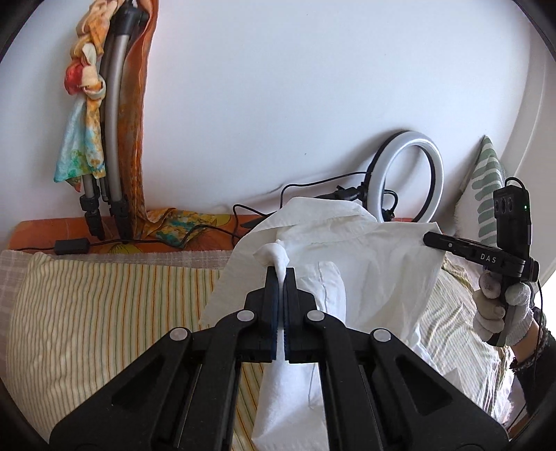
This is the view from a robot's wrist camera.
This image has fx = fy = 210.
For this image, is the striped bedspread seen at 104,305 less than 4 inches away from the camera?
No.
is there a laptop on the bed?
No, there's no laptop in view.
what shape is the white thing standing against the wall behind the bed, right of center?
It's a round ring with an open middle.
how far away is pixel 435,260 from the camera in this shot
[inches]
Depth: 8.0 inches.
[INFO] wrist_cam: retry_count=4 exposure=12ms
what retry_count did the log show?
4
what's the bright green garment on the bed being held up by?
The garment is white, not green, and a black gripper on the right is holding it up.
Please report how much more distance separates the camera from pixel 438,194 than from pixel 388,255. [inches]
8.3 inches.
